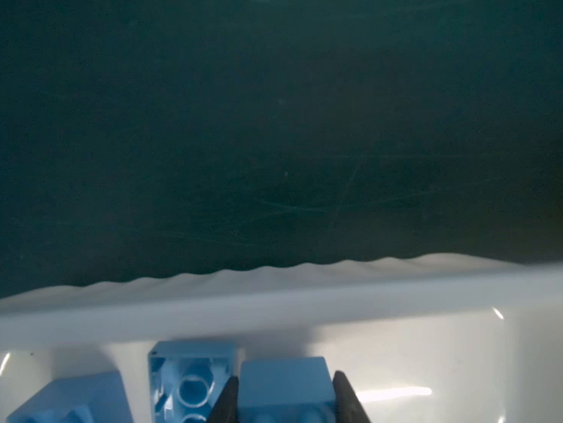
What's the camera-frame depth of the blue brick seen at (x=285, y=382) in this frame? 3.1 inches
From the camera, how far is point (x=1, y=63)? 4.0 inches
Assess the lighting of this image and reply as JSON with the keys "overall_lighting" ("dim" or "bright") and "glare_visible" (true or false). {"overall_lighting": "dim", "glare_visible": true}
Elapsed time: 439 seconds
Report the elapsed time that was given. 439 seconds
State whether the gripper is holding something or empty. holding something
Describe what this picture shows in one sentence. A dark gripper holds a blue toy brick in a white container with other blue bricks, beside a dark green scratched surface.
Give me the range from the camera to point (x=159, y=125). 4.1 inches
